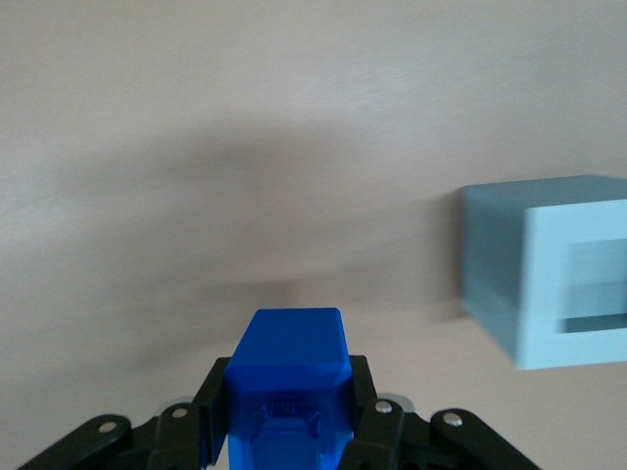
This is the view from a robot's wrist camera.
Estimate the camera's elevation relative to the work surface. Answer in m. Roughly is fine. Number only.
0.26
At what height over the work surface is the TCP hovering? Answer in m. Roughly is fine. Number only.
0.12
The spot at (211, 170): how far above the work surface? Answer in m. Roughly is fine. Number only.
0.00
